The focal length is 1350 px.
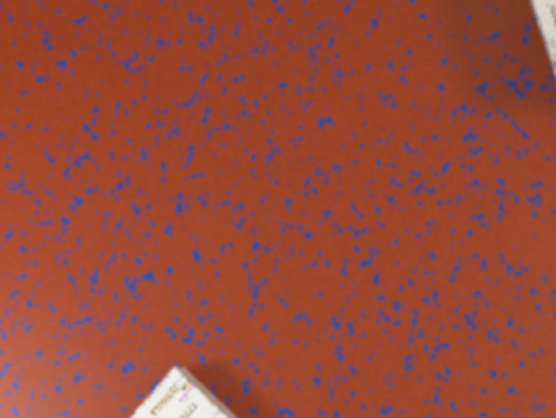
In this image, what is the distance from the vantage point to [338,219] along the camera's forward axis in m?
1.15

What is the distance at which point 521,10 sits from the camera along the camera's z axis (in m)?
1.13

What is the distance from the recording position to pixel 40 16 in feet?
4.11

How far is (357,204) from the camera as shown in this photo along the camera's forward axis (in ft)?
3.75

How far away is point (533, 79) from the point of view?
1119 mm

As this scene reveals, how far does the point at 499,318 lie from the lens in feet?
3.60

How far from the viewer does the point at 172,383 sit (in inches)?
44.68

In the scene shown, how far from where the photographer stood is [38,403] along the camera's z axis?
3.917 ft
